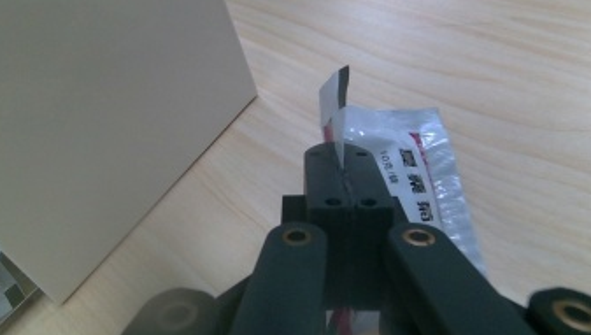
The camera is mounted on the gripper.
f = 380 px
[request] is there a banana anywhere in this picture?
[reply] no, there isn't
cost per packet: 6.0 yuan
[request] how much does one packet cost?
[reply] 6.0 yuan
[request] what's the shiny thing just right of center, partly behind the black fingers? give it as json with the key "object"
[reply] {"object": "plastic packet"}
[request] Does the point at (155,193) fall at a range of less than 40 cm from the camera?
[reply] Yes
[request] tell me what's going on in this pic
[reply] a black gripper is over a silvery plastic packet with printed writing on a light wood-grain surface, with a plain pale panel on the left.
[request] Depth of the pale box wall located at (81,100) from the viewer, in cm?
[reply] 12.1 cm
